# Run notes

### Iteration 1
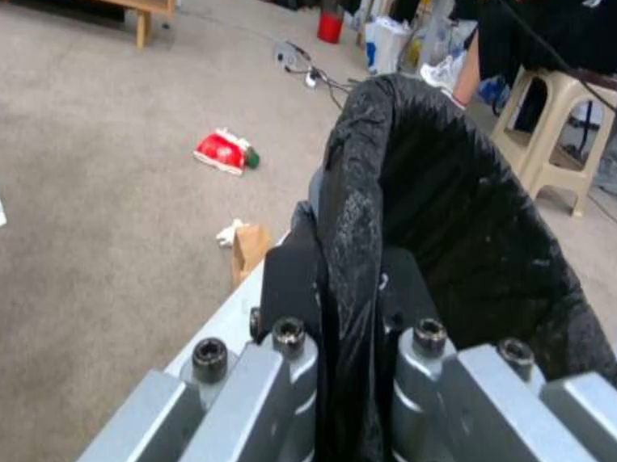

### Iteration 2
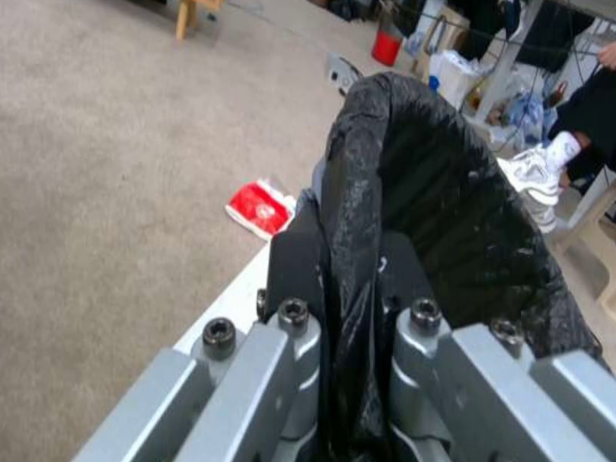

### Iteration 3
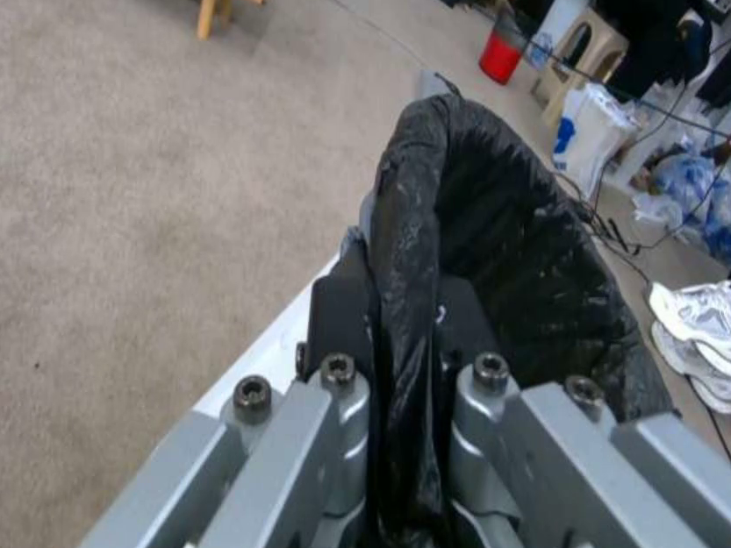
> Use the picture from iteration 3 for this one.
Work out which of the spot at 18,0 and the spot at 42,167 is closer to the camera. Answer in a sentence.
Between the spot at 18,0 and the spot at 42,167, the one that comes first in depth is the spot at 42,167.
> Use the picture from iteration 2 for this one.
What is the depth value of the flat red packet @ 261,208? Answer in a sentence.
Along the camera's viewing axis, the flat red packet @ 261,208 is 0.92 meters out.
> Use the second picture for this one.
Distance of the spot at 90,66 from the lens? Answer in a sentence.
From where the picture was taken, the spot at 90,66 is about 1.13 meters away.
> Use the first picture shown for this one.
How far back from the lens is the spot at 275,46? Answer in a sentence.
From where the picture was taken, the spot at 275,46 is about 2.59 meters away.
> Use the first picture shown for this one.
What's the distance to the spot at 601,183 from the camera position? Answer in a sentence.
The range from the camera to the spot at 601,183 is 2.25 meters.
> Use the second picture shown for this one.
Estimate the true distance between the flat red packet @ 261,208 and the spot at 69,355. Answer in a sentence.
The vector from the flat red packet @ 261,208 to the spot at 69,355 has a length of 0.48 meters.
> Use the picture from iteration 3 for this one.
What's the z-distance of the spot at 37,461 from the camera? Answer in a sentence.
Along the camera's viewing axis, the spot at 37,461 is 0.47 meters out.
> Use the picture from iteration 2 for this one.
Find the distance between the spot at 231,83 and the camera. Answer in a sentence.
The camera sees the spot at 231,83 at a depth of 1.45 meters.
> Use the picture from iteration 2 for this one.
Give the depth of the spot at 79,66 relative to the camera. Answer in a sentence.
The estimated depth of the spot at 79,66 from the camera is 1.11 meters.
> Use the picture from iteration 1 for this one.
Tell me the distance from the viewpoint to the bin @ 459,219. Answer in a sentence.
The image puts the bin @ 459,219 at a depth of 0.22 meters.
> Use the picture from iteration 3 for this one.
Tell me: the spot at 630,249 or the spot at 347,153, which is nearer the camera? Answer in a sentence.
Comparing how far the spot at 630,249 and the spot at 347,153 are from the camera, the nearer is the spot at 347,153.
